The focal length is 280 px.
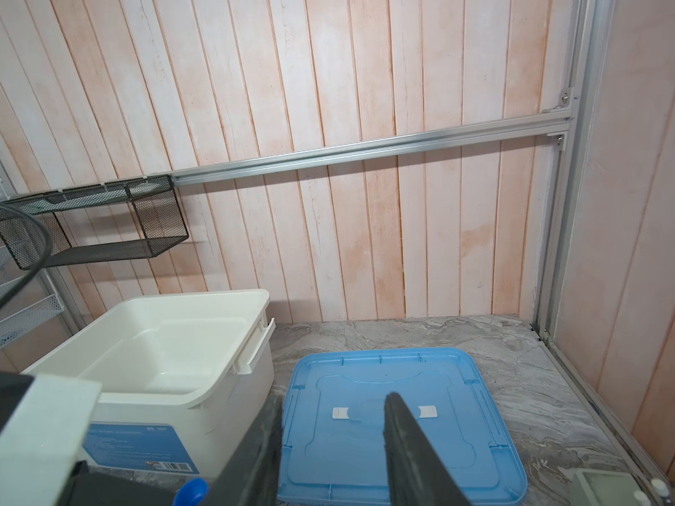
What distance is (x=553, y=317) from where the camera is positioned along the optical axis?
1.934 feet

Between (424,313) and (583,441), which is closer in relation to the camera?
(583,441)

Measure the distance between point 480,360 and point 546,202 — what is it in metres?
0.308

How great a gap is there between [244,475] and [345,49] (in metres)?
0.587

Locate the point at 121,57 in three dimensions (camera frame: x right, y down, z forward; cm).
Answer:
(-43.1, -36.6, 54.9)

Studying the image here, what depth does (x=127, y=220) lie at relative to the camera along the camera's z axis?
68.1cm

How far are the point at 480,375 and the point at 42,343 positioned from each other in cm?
104.4

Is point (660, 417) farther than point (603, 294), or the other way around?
point (603, 294)

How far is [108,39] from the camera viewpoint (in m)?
0.539

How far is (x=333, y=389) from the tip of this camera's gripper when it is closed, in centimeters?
45.6

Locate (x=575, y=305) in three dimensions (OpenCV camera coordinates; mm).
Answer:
(438, 90, 531)

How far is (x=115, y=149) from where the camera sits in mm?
620

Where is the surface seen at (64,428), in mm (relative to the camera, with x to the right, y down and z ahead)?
(-88, 53, 90)

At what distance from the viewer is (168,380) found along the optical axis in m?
0.593

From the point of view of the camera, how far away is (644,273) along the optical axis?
1.294 feet

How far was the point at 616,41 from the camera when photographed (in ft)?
1.317

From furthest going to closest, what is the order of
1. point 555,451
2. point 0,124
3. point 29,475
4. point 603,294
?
1. point 0,124
2. point 603,294
3. point 555,451
4. point 29,475

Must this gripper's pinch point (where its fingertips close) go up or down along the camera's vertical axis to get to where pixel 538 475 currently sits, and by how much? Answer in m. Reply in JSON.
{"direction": "down", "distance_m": 0.210}

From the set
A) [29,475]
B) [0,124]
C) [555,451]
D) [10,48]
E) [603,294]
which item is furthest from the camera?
[0,124]

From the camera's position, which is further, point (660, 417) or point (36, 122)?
point (36, 122)

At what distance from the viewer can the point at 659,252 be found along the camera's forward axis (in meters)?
0.372

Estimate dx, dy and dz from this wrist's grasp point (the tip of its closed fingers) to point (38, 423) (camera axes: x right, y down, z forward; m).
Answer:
(-0.090, 0.001, -0.009)

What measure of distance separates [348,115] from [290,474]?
56.1 cm

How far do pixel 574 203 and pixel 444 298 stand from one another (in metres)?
0.288

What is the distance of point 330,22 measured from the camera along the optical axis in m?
0.489

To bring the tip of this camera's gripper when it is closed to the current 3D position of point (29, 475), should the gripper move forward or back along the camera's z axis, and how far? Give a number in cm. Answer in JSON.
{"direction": "back", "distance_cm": 1.7}
